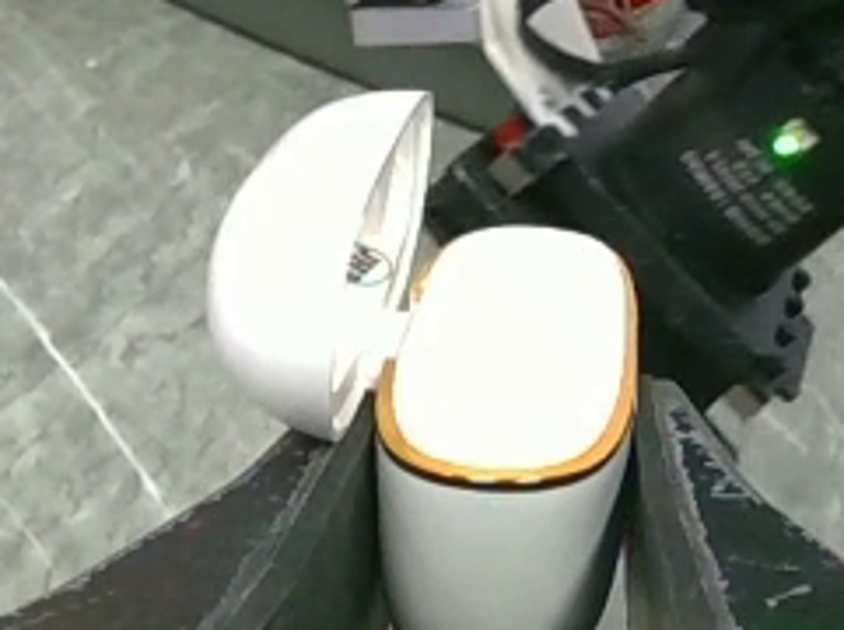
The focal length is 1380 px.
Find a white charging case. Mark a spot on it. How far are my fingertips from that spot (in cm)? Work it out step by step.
Where the fingertips would meet: at (518, 406), depth ≈ 14.9 cm
White charging case: at (495, 358), depth ≈ 12.3 cm
Ahead = object depth − fingertip depth = 12.3 − 14.9 = -2.6 cm
Right of the fingertips ≈ -0.1 cm
Down from the fingertips ≈ -0.7 cm
Distance = √(ahead² + right² + down²) = √((-2.6)² + (-0.1)² + (-0.7)²) = 2.7 cm
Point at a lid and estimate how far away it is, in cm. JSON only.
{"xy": [316, 236], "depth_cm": 11.7}
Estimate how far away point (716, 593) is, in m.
0.09
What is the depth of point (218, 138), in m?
0.59
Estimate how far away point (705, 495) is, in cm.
10.7
